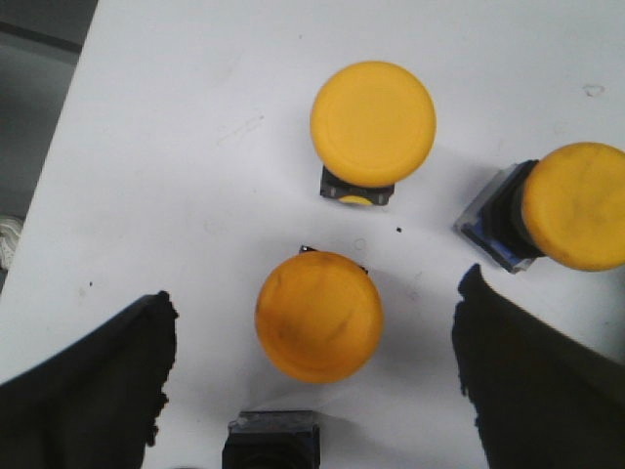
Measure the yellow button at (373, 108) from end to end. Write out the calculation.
Real span ≈ 3.8 cm
Opposite edges: (373, 62), (373, 187)
Span in the image = 187 - 62 = 125 px
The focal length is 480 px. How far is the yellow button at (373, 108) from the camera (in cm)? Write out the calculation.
Distance from the camera = focal length × real span / span in the image = 480 × 3.8 / 125 = 14.6 cm
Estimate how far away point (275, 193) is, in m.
0.219
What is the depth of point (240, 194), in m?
0.219
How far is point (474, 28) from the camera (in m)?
0.224
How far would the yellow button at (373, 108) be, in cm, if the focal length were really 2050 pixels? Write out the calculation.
Distance from the camera = focal length × real span / span in the image = 2050 × 3.8 / 125 = 62.3 cm
